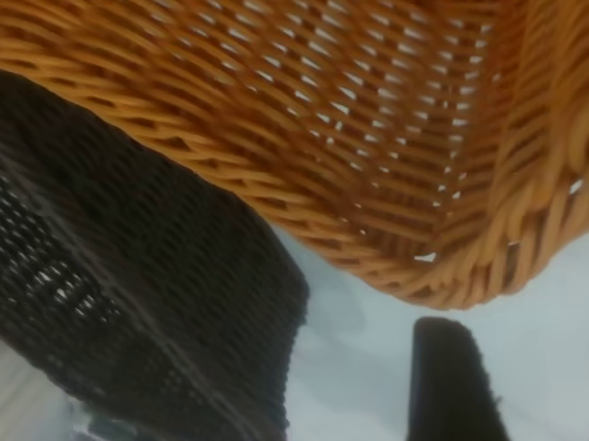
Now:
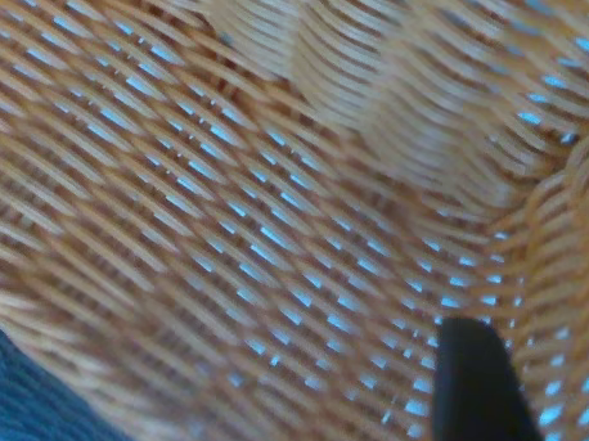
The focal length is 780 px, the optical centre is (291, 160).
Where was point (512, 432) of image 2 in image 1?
on the gripper
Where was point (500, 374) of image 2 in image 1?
on the gripper
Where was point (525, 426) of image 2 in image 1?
on the gripper
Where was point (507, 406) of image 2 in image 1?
on the gripper
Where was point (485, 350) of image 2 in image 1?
on the gripper
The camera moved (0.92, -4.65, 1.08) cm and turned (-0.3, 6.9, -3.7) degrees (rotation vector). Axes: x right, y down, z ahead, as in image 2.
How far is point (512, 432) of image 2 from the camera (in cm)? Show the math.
Match in image 1: it moves with the camera, so can't triangulate
Depth ≈ 8.9 cm
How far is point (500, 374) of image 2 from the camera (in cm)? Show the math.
Match in image 1: it moves with the camera, so can't triangulate
Depth ≈ 10.2 cm
